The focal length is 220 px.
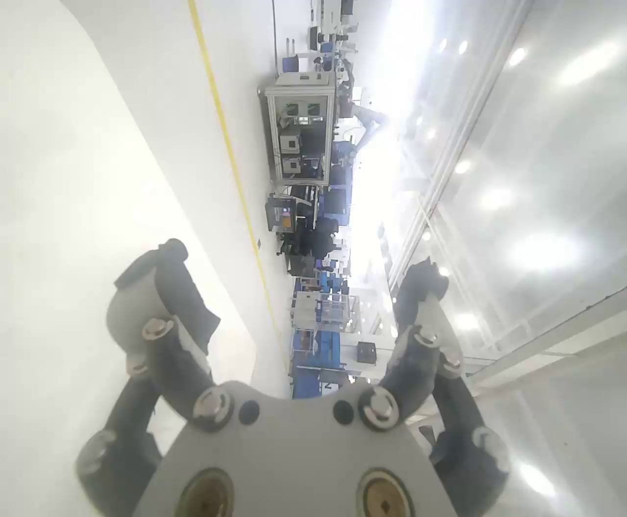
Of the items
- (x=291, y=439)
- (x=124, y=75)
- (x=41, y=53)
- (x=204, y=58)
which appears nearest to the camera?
(x=291, y=439)

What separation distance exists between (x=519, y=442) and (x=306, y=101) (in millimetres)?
6141

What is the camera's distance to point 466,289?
4.674 meters

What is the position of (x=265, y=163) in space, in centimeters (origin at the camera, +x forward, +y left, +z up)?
(299.2, 49.2, 128.2)

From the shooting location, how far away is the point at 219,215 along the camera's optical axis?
1.846 m

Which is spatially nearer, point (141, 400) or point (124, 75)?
point (141, 400)

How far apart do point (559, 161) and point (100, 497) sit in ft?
15.113

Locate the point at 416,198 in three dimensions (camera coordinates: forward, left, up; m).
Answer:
(6.164, -3.228, 1.659)

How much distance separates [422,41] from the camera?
5.236m

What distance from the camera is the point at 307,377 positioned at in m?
5.534

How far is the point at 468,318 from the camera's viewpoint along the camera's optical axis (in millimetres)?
4632

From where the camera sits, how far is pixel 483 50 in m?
4.257

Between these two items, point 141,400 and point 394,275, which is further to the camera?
point 394,275

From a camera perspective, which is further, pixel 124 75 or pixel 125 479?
pixel 124 75

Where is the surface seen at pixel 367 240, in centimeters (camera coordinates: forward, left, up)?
(683.6, -206.9, 50.9)

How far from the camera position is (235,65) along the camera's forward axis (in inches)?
75.15

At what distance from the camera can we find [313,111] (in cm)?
265.5

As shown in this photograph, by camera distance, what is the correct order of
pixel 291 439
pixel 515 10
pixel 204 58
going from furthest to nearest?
pixel 515 10 → pixel 204 58 → pixel 291 439

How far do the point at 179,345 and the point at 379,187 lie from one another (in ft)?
22.812

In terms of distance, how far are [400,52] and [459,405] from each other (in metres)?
7.706

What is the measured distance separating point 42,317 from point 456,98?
700.2 cm

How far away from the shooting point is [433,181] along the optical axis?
5.576 meters

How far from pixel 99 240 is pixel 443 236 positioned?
632.9cm
